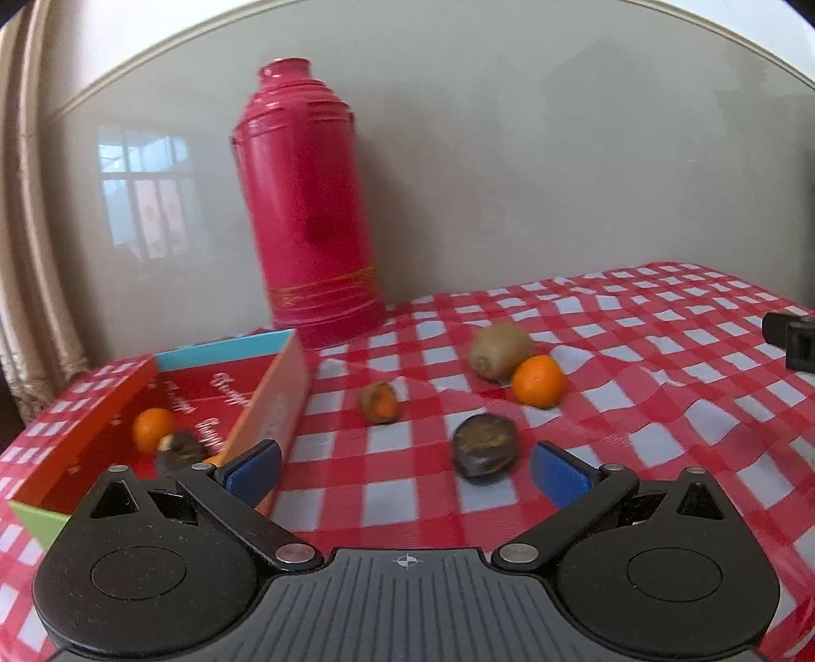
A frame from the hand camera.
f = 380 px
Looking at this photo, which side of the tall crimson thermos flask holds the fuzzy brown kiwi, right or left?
right
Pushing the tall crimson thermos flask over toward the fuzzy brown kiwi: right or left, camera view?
right
